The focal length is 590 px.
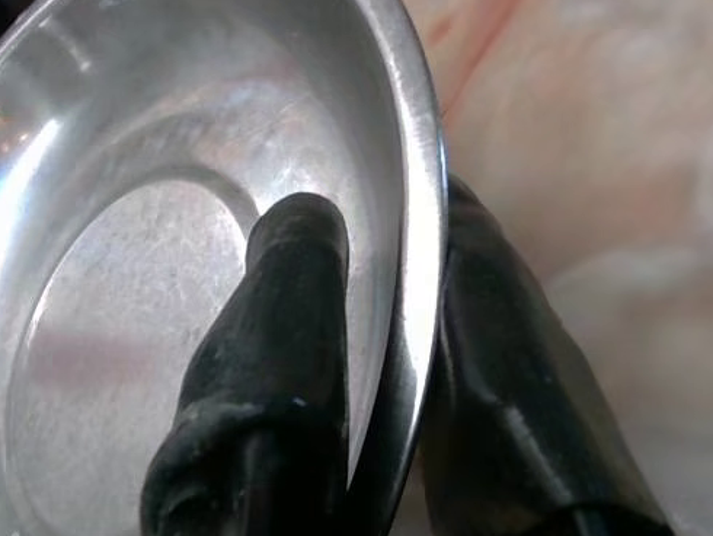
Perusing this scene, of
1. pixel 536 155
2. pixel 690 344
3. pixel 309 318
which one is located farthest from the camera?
pixel 536 155

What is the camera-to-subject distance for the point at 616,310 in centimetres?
13.7

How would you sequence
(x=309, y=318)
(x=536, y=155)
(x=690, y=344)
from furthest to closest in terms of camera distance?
(x=536, y=155), (x=690, y=344), (x=309, y=318)

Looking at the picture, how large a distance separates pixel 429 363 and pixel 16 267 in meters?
0.161

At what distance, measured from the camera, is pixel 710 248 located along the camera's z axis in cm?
13.3

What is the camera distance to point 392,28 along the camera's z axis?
86mm

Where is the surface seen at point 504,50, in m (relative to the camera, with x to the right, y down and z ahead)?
(0.049, -0.073, 0.198)

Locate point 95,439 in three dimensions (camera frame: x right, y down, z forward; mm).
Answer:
(-60, 40, 135)

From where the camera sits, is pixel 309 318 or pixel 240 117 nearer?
pixel 309 318

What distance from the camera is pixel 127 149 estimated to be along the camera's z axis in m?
0.169

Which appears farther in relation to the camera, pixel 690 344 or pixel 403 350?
pixel 690 344

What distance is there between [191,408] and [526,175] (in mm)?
132

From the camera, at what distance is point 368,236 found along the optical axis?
10.8cm

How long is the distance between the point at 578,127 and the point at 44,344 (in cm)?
16.2

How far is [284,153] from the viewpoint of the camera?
5.15 inches

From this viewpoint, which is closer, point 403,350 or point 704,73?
point 403,350

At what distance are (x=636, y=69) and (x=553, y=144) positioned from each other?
31 mm

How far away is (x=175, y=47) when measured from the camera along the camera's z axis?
0.157 metres

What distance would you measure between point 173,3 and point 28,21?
48 millimetres

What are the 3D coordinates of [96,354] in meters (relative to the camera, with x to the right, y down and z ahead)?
(-0.064, 0.022, 0.146)

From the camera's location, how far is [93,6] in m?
0.158

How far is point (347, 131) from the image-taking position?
0.118 m

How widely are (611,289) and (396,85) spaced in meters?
0.086
